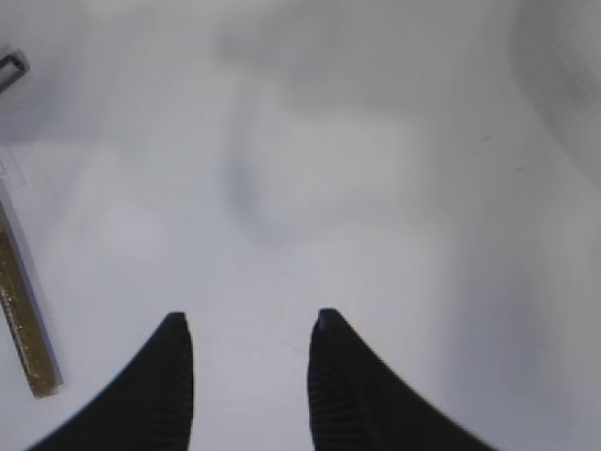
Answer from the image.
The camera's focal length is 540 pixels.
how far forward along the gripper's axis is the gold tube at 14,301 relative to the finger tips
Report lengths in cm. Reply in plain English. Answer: 16.3cm in the pointing direction.
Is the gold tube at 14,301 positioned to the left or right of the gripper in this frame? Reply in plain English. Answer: Looks like left.
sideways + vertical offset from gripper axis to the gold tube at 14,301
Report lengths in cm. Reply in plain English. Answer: Move 12.9cm to the left and 9.9cm down.
